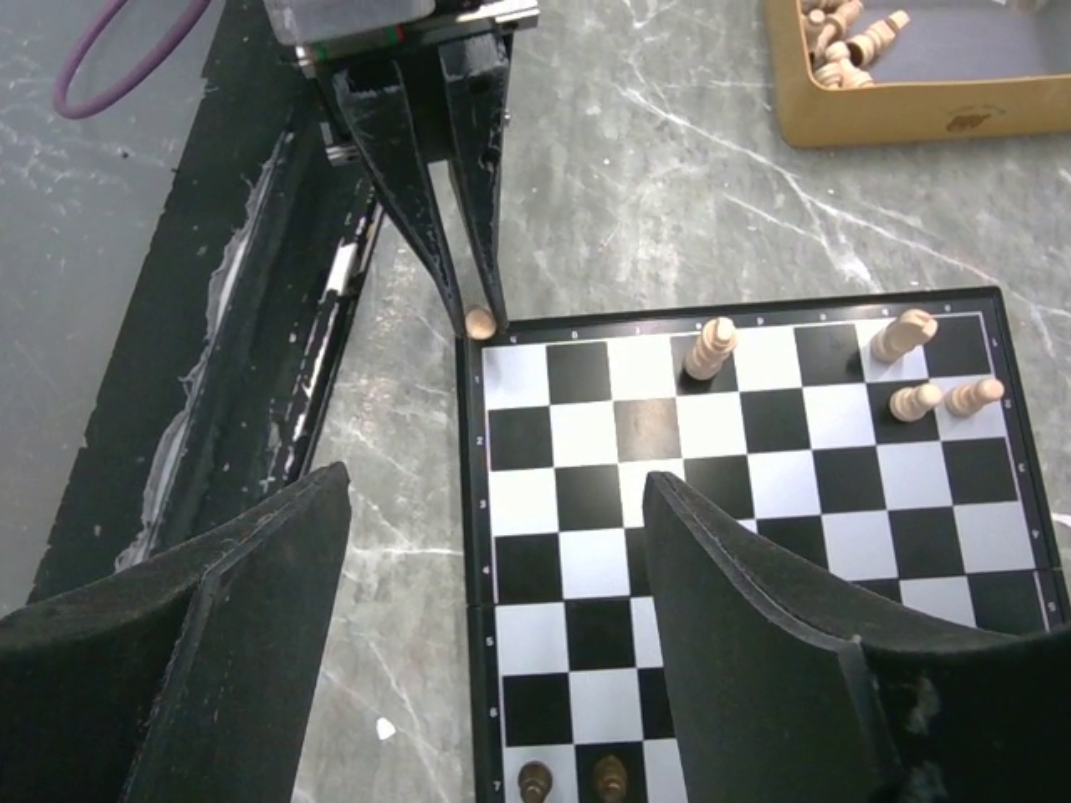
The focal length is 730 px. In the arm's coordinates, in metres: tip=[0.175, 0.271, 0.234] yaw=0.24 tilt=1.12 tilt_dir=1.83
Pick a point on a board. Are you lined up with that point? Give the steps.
Board: at (904, 502)
Where the gripper would land, going straight down: (532, 541)
Error right in the picture ≈ 0.179 m
Error up in the picture ≈ 0.017 m
Picture right, in the arm's axes = (cos(yaw), sin(yaw)) = (cos(0.24), sin(0.24)) = (0.971, 0.238)
Picture up, in the arm's axes = (-sin(yaw), cos(yaw)) = (-0.238, 0.971)
Move = error right × picture right + error up × picture up = 0.179 × (0.971, 0.238) + 0.017 × (-0.238, 0.971) = (0.170, 0.059) m
Goal = tip + move = (0.175, 0.271) + (0.170, 0.059) = (0.345, 0.330) m
Distance to move = √(0.170² + 0.059²) = 0.180 m
Lined up (within 0.02 m)? 0.180 ≥ 0.02, so no
